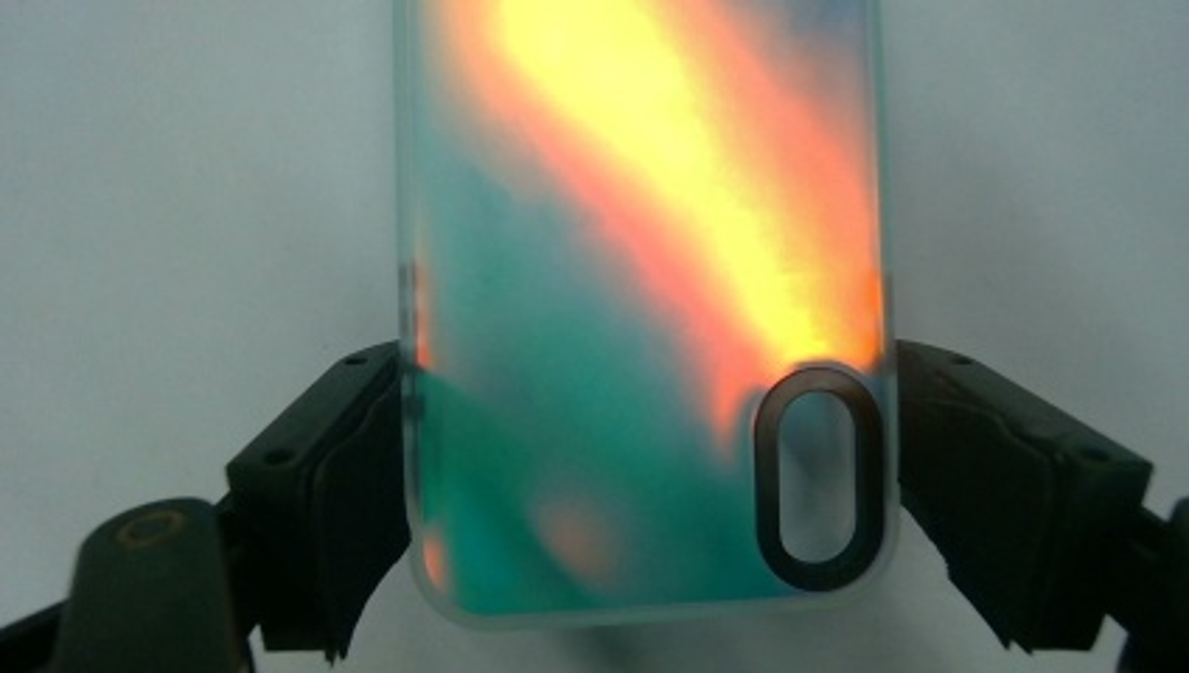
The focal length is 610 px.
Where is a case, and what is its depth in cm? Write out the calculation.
Position in the image: (649, 385)
Edge pixels: (401, 314), (880, 299)
Size in the image = sqrt((880 - 401)^2 + (314 - 299)^2) = 479 px
Real size ≈ 6.6 cm
Distance from the camera = focal length * real size / size in the image = 610 * 6.6 / 479 = 8.4 cm
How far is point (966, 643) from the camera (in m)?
0.109
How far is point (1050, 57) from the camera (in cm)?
10.4
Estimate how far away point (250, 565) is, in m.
0.063
